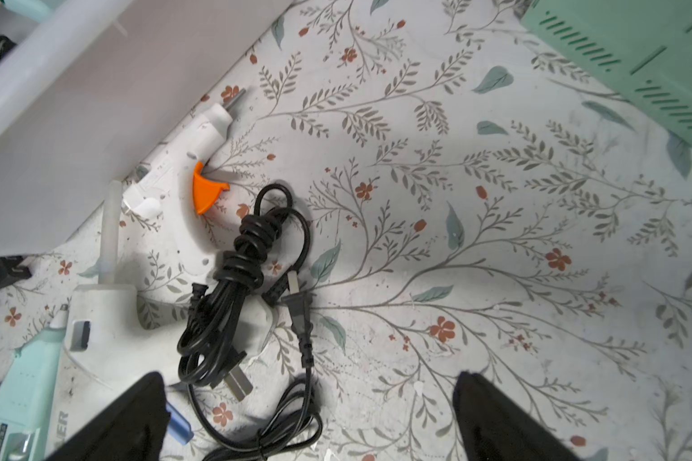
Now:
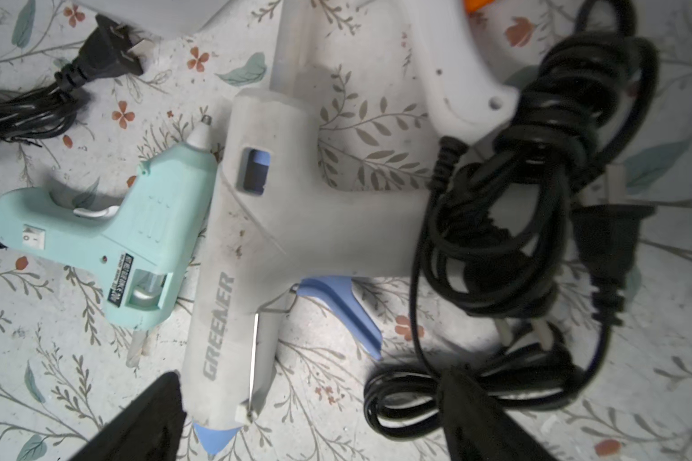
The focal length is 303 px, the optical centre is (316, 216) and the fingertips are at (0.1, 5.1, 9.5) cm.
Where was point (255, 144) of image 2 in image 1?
[80, 318]
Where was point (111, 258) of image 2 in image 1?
out of view
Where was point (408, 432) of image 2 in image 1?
out of view
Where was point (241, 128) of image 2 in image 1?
[72, 311]
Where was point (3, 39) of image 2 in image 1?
out of view
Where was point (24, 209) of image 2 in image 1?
out of view
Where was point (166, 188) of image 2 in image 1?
[32, 363]
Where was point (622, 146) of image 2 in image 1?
[304, 258]
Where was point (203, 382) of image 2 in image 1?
out of view
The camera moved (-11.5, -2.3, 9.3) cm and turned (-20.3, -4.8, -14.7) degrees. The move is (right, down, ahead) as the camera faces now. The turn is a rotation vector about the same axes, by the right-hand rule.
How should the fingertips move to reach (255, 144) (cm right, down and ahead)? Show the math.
In image 1: (80, 318)
Lens distortion: small
Corrected for the turn = (80, 318) rotated by (20.3, 4.8, 14.7) degrees = (119, 151)
Disparity in x = 119 - 255 = -136 px
Pixels from centre = 119 - 316 = -197 px
Depth = (focal length * move right - pixels from centre * move ahead) / disparity = (303 * (-11.5) - (-197) * 9.3) / (-136) = (-3484.5 - (-1832.1)) / (-136) = -1652.4 / (-136) = 12.2 cm
Right of the camera ≈ -2.4 cm
Down from the camera ≈ -2.7 cm
Offset = (right, down, depth) - fingertips = (-2.4, -2.7, 12.2) - (0.1, 5.1, 9.5) = (-2.5, -7.8, 2.7) cm
Between the fingers? no
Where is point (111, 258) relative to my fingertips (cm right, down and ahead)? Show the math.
In image 1: out of view, so can't triangulate
Depth ≈ 15.9 cm
Right of the camera = (x - centre x) * depth / focal length = (111 - 316) * 15.9 / 303 = -10.8 cm
Down from the camera = (y - centre y) * depth / focal length = (258 - 216) * 15.9 / 303 = 2.2 cm
Offset = (right, down, depth) - fingertips = (-10.8, 2.2, 15.9) - (0.1, 5.1, 9.5) = (-10.9, -2.9, 6.4) cm
Between the fingers? no
